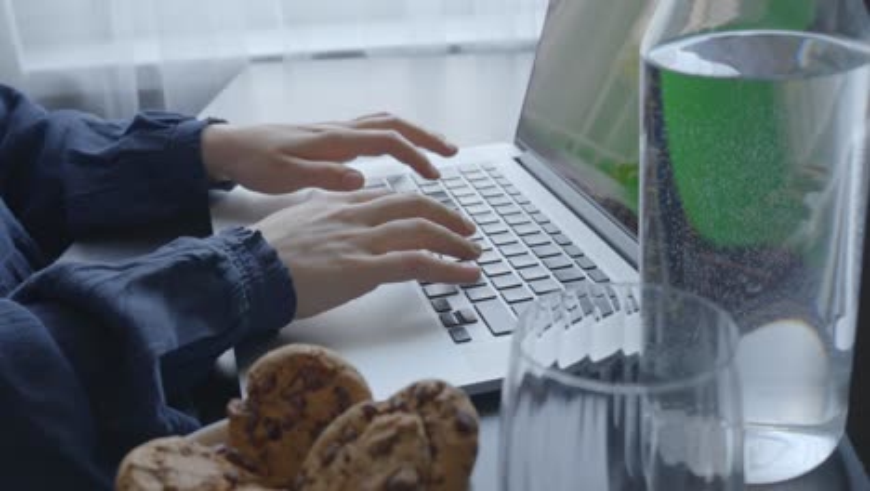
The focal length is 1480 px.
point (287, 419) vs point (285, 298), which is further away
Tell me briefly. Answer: Probably point (285, 298).
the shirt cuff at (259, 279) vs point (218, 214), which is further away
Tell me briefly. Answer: Probably point (218, 214).
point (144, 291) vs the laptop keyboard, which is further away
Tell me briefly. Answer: Probably the laptop keyboard.
